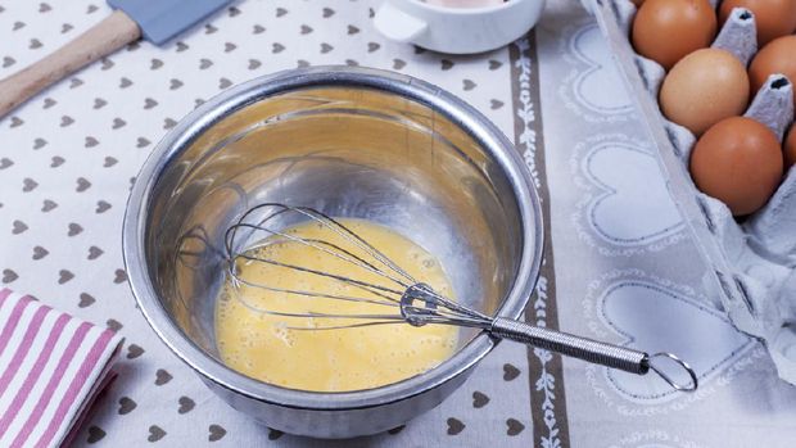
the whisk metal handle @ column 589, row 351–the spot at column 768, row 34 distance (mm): 273
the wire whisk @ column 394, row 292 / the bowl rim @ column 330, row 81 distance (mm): 111
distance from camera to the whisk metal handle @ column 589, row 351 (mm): 637
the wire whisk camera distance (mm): 728
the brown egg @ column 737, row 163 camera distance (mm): 768
